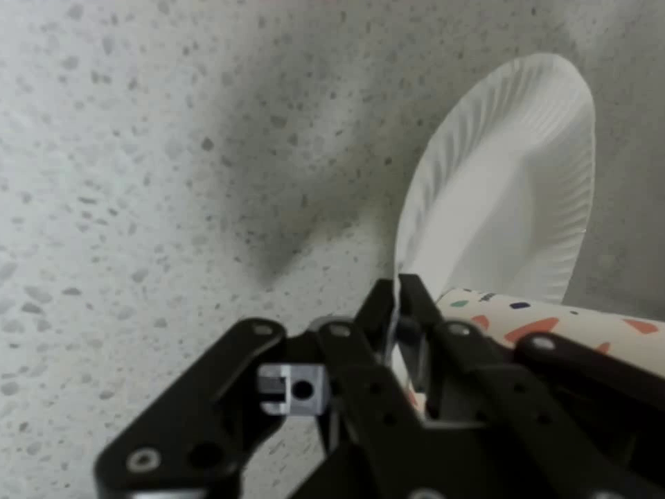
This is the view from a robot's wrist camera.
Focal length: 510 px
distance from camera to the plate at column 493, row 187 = 0.242 metres
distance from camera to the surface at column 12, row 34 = 0.091 metres
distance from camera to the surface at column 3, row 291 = 0.104 metres
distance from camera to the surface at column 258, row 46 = 0.130 metres
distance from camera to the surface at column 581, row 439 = 0.084 metres
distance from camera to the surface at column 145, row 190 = 0.120 metres
